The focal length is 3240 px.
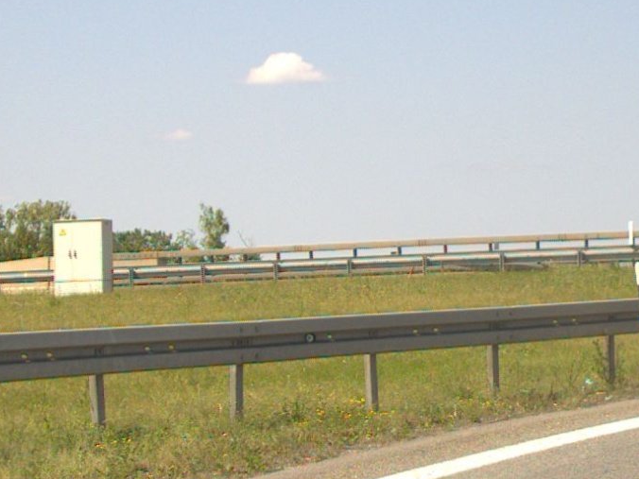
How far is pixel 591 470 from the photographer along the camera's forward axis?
64.8 feet

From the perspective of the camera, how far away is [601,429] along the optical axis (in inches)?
917

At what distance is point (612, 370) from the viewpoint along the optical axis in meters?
31.4

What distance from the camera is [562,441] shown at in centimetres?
2202

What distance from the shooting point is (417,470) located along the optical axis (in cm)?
1958

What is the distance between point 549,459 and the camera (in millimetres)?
20623

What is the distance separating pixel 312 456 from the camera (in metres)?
20.6

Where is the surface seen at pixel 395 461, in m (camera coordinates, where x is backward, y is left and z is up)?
(-20.28, -0.48, -1.38)

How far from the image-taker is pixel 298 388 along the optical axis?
94.2 feet

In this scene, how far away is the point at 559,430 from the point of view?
23.0m
